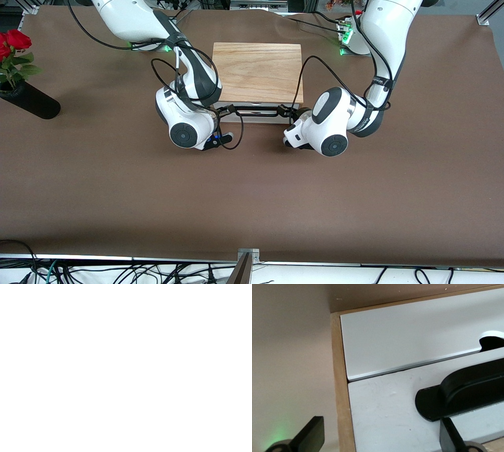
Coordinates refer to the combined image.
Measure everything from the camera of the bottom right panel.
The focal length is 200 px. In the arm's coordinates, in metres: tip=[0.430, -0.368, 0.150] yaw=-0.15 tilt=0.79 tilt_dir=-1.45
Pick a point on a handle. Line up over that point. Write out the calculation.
Handle: pixel (483, 388)
Spot straight below the gripper: (382, 421)
Gap right in the image ≈ 0.089 m
Gap up in the image ≈ 0.016 m
Image right, in the arm's axes = (cos(yaw), sin(yaw)) = (cos(-0.15), sin(-0.15)) = (0.989, -0.149)
Image up, in the arm's axes = (-sin(yaw), cos(yaw)) = (0.149, 0.989)
Move = gap right * image right + gap up * image up = 0.089 * (0.989, -0.149) + 0.016 * (0.149, 0.989) = (0.090, 0.003) m
New position = tip + move = (0.430, -0.368) + (0.090, 0.003) = (0.520, -0.365) m
Distance to move = sqrt(0.090^2 + 0.003^2) = 0.090 m
Already lined up (within 0.02 m)? 0.090 >= 0.02, so no
